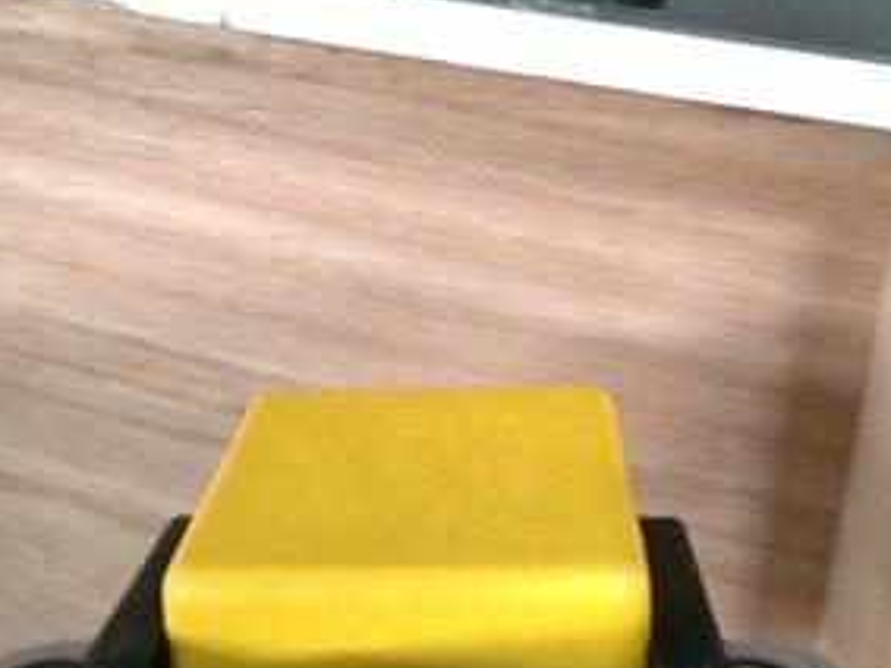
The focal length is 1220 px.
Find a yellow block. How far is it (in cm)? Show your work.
Pixel: (404, 587)
Opposite edges: (171, 653), (643, 653)
Size in pixels = 643 - 171 = 472 px
Actual size ≈ 4.6 cm
Distance = focal length × actual size / size in pixels = 1220 × 4.6 / 472 = 11.9 cm
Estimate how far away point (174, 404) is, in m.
0.257
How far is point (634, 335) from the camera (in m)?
0.245
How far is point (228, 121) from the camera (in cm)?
24.7
